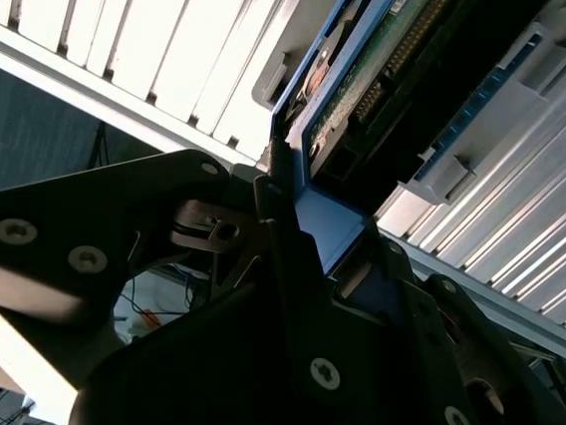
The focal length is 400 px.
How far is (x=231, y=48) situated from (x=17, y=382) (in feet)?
0.976

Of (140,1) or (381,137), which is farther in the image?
(140,1)

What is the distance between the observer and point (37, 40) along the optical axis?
0.322m

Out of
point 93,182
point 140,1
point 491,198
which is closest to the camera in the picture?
point 93,182

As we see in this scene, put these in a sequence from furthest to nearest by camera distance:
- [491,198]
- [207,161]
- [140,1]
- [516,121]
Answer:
[491,198]
[516,121]
[140,1]
[207,161]

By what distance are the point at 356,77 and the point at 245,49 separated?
21.6cm

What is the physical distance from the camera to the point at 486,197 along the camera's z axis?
377 millimetres

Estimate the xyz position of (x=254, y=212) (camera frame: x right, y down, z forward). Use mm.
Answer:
(-8, 0, 110)

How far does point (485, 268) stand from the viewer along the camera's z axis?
1.386 ft

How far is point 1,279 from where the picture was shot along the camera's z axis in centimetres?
6.3

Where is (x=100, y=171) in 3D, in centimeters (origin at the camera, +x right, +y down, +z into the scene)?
(-4.2, -0.9, 8.9)

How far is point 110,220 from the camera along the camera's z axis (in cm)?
7.9

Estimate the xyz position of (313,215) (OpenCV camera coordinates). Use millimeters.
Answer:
(10, 1, 126)

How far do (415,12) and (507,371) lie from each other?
0.093m

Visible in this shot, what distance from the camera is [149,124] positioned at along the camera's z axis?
358 mm

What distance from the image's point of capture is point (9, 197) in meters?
0.073

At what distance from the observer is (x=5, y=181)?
4.429ft

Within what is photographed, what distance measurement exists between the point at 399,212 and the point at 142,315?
130.0 centimetres

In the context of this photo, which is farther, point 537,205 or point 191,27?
point 537,205

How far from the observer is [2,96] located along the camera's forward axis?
1.183 m

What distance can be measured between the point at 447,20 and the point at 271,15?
0.237 meters

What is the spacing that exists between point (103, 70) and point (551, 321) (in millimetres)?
544

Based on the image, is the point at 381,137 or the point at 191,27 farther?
the point at 191,27
